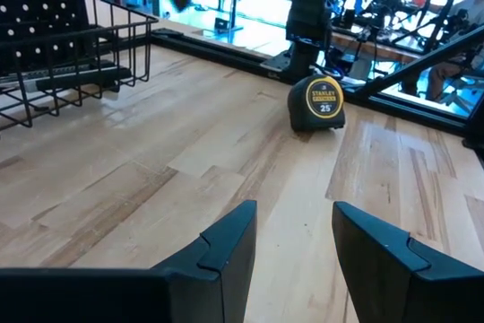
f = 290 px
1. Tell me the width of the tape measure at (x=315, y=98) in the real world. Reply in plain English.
Something like 8.4 cm.
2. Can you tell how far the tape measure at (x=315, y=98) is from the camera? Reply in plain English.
Roughly 42.6 cm from the viewpoint.
